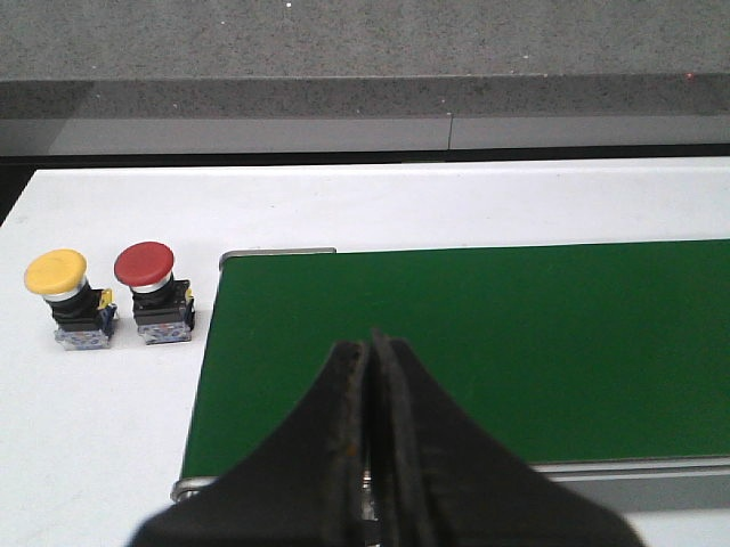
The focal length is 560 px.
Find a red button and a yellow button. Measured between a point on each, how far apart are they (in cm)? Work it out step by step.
Red button: pixel (145, 262), depth ≈ 37.4 cm
Yellow button: pixel (57, 272), depth ≈ 37.0 cm
Difference in the image plane ≈ 5.6 cm
Depth difference = 37.4 - 37.0 = 0.4 cm
Total distance = √(difference in the image plane² + depth difference²) = √(5.6² + 0.4²) = 5.6 cm
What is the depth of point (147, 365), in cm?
40.7
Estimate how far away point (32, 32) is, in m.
0.562
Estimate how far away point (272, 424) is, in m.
0.300
